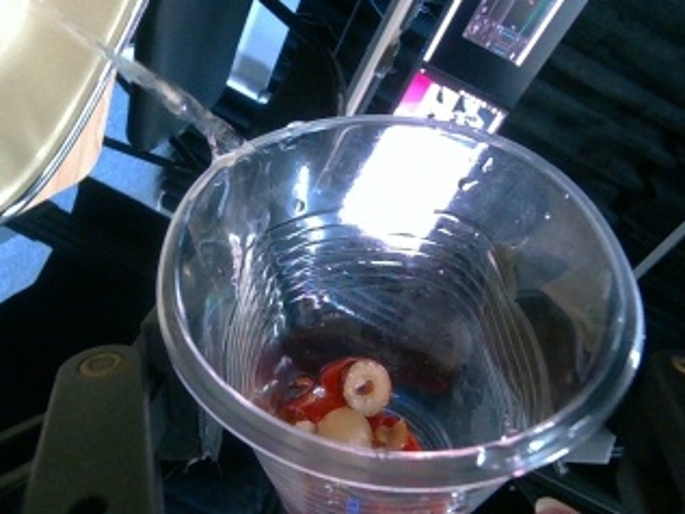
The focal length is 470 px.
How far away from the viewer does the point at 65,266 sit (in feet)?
4.185

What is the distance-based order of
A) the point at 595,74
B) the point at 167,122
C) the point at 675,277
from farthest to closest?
the point at 675,277
the point at 595,74
the point at 167,122

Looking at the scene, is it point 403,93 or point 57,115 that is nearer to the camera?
point 57,115

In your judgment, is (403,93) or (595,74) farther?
(595,74)

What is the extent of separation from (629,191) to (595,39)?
70.6cm

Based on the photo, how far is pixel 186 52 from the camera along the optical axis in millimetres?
908

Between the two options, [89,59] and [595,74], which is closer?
[89,59]

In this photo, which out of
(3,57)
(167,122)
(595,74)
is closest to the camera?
(3,57)

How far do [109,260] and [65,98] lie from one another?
125.5 centimetres

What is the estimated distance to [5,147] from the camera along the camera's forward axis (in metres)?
0.121

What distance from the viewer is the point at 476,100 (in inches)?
68.21

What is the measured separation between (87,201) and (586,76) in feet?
6.319

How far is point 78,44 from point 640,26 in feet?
7.354

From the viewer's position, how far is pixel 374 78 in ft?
4.976

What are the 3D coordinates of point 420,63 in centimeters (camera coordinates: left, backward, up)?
(-27.5, -168.2, 68.8)

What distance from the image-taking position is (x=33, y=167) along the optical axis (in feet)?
0.410

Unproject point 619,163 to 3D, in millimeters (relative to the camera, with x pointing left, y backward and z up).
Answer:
(-1215, -2120, 414)

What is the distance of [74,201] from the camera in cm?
125.8

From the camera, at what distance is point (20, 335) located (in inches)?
45.22

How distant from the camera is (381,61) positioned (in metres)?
1.462

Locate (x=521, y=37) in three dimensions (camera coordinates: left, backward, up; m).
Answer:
(-0.604, -1.610, 0.742)

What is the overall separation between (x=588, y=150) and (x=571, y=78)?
32.5cm

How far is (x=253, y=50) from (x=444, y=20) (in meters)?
0.681
